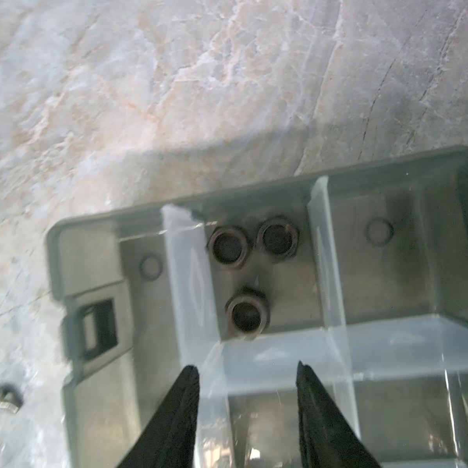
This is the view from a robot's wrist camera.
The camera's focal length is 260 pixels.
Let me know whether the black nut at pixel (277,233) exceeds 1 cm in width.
yes
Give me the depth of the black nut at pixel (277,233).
0.148 m
